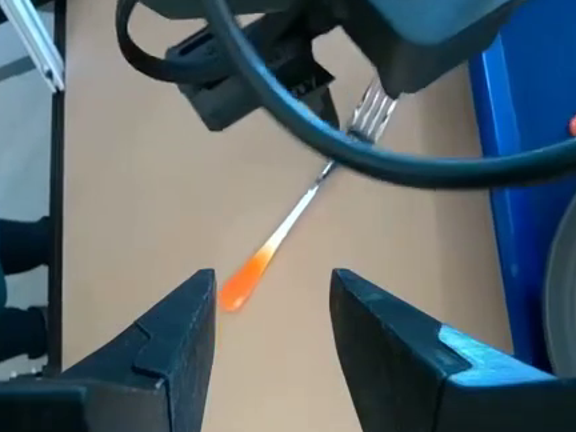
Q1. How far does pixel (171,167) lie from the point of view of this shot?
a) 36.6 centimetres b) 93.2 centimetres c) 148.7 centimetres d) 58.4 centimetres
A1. a

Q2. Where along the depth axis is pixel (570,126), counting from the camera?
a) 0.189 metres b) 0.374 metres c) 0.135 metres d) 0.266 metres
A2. d

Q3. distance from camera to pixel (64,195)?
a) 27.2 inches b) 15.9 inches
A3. b

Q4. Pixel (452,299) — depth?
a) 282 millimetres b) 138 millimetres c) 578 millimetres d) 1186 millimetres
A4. a

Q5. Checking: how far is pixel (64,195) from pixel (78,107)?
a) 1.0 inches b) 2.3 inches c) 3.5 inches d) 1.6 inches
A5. c

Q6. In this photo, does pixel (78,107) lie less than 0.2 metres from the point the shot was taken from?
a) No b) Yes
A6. a

